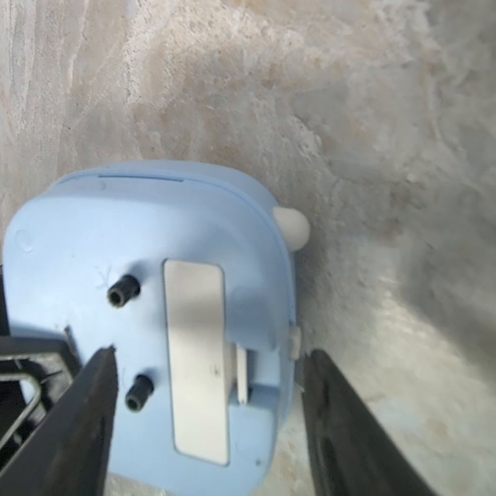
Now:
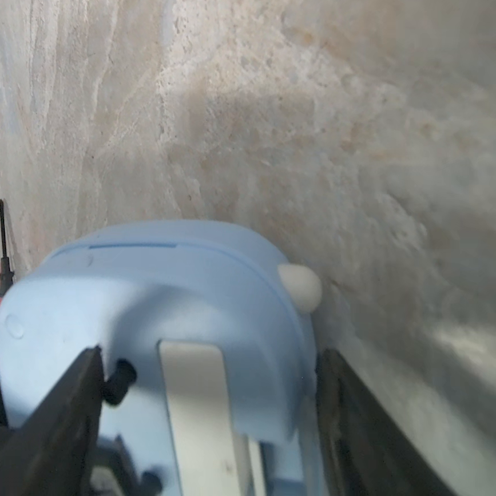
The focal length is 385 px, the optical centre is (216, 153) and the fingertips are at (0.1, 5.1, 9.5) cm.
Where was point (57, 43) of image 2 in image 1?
[35, 26]
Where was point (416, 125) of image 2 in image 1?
[310, 59]
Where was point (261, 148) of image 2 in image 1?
[206, 95]
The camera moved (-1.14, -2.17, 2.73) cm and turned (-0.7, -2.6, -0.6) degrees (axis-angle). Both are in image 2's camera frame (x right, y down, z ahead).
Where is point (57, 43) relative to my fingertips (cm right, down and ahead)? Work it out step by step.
Same point in image 1: (35, 26)
Lens distortion: small, but non-square pixels can throw off triangulation
Estimated depth ≈ 24.9 cm
Right of the camera ≈ -10.2 cm
Down from the camera ≈ -6.6 cm
From the fingertips = (right, down, depth) − fingertips = (-10.2, -6.6, 24.9) − (0.1, 5.1, 9.5) = (-10.3, -11.7, 15.4) cm
Between the fingers? no
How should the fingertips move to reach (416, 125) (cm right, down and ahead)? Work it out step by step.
Same point in image 1: (310, 59)
Lens distortion: small
With the camera's turn undone = (310, 59) rotated by (0.7, 2.6, 0.6) degrees = (330, 54)
Parallax in x = 330 − 416 = -86 px
Pixels from centre = 330 − 216 = 114 px
Depth = (focal length × move right − pixels from centre × move ahead) ÷ parallax = (385 × (-1.14) − 114 × 2.73) ÷ (-86) = (-438.9 − 311.22) ÷ (-86) = -750.12 ÷ (-86) = 8.7 cm
Right of the camera = (x − centre x) × depth ÷ focal length = (416 − 216) × 8.7 ÷ 385 = 4.5 cm
Down from the camera = (y − centre y) × depth ÷ focal length = (125 − 153) × 8.7 ÷ 385 = -0.6 cm
From the fingertips = (right, down, depth) − fingertips = (4.5, -0.6, 8.7) − (0.1, 5.1, 9.5) = (4.4, -5.7, -0.8) cm
Between the fingers? no
